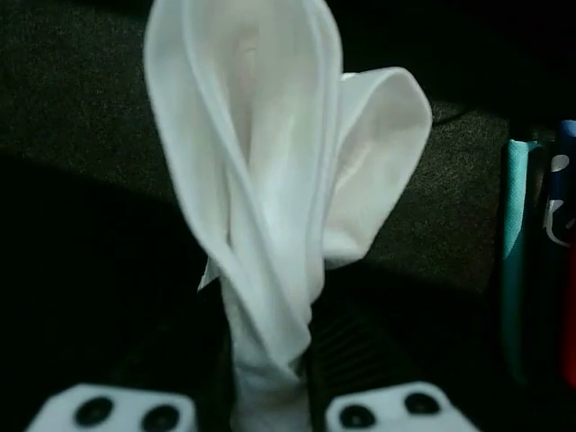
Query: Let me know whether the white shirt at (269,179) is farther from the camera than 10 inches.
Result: No.
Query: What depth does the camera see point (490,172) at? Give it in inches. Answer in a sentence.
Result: It's roughly 10.1 inches from the lens.
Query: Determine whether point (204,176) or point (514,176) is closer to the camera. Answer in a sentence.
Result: I'd say point (204,176).
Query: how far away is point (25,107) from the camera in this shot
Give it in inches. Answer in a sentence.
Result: It's about 10.3 inches away.
